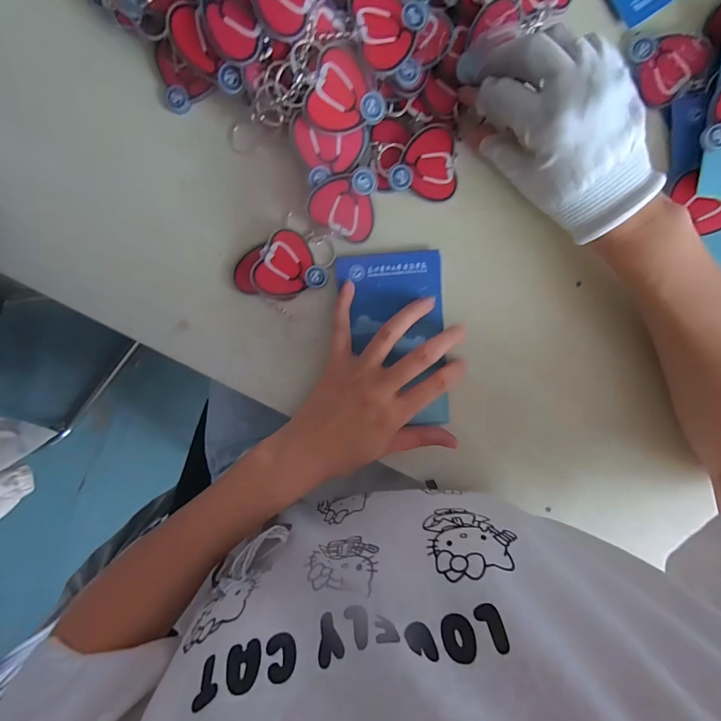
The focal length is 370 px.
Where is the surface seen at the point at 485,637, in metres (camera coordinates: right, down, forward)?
(0.059, 0.130, 0.175)

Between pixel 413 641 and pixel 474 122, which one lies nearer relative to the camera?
pixel 413 641

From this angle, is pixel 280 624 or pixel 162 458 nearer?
pixel 280 624

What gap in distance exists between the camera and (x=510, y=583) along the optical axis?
0.629 ft

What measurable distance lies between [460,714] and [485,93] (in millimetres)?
331

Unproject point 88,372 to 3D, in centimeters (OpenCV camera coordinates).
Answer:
(-82.8, 3.8, 113.3)

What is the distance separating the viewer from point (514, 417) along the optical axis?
1.018 feet

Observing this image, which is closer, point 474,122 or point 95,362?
point 474,122

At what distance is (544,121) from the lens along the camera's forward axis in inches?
8.59

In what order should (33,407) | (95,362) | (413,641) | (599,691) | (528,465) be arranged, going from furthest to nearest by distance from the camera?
(95,362) → (33,407) → (528,465) → (413,641) → (599,691)

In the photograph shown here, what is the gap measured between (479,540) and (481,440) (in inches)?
4.21

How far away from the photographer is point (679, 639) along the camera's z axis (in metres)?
0.164

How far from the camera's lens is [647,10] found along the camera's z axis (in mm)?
275

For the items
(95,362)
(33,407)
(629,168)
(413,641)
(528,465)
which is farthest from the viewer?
(95,362)

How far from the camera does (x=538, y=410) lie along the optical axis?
0.308 metres

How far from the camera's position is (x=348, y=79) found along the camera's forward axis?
0.250m

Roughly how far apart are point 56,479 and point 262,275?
1065mm

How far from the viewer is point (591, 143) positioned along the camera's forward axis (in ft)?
0.711

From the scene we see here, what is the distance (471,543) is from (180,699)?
0.168 meters

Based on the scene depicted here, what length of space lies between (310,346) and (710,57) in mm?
363

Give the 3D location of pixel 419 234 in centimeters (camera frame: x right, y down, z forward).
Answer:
(4.5, -9.8, 28.9)

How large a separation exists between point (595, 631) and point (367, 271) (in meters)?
0.248

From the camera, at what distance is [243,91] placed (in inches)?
10.19
